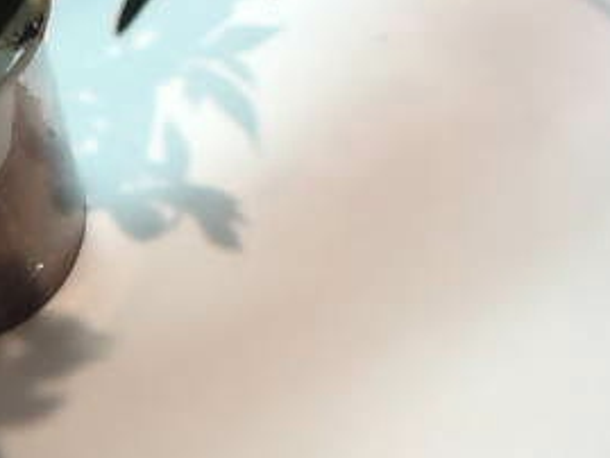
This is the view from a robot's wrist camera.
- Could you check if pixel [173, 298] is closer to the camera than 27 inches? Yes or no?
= Yes.
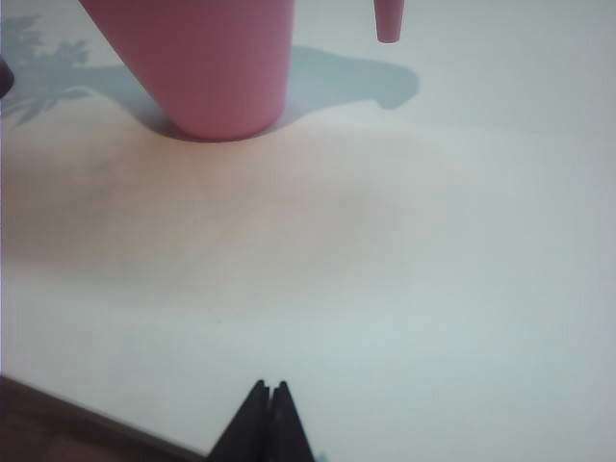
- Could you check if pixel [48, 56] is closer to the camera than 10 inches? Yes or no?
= No.
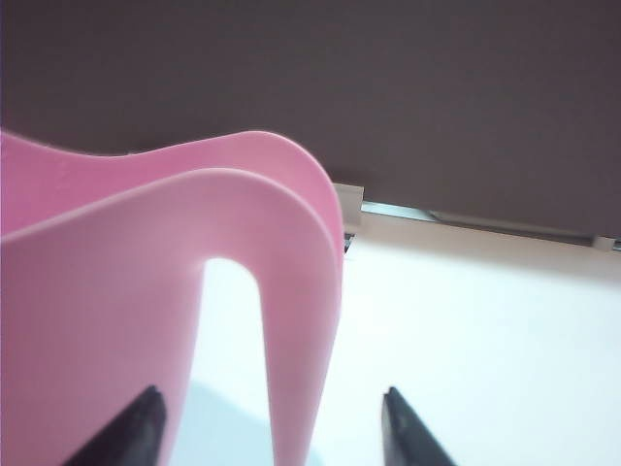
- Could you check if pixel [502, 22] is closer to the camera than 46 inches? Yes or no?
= Yes.
